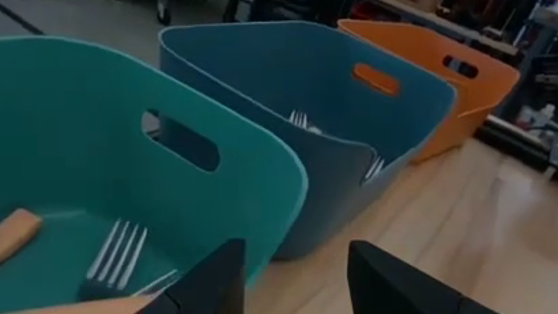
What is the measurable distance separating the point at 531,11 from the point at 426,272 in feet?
8.352

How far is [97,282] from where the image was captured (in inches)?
9.91

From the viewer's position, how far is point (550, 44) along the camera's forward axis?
238.4cm

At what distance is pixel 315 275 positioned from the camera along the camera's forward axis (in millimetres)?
328

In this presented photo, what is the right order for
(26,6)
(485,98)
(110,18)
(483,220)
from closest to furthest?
(483,220), (485,98), (26,6), (110,18)

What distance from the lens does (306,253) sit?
335 mm

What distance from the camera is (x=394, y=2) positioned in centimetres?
275.2

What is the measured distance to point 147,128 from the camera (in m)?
0.273

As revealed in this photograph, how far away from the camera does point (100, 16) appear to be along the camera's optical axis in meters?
3.300

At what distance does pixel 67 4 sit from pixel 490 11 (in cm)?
296.3

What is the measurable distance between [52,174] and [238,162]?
13.1 centimetres

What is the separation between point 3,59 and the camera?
23.9 cm

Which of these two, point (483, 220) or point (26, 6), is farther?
point (26, 6)

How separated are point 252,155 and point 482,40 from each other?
2.665 metres

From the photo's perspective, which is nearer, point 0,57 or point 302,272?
point 0,57

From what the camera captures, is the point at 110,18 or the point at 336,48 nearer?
the point at 336,48

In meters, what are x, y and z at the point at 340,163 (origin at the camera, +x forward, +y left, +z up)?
(0.265, -0.037, -0.004)

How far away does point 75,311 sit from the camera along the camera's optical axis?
20.9 cm

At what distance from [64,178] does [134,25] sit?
11.168 ft

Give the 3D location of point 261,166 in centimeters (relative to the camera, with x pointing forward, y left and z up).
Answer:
(23.5, 0.9, -0.5)

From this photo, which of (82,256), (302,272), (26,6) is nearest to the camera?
(82,256)

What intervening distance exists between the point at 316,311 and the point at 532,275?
0.824 feet

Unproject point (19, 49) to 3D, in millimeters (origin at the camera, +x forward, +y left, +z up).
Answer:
(244, 145, 60)
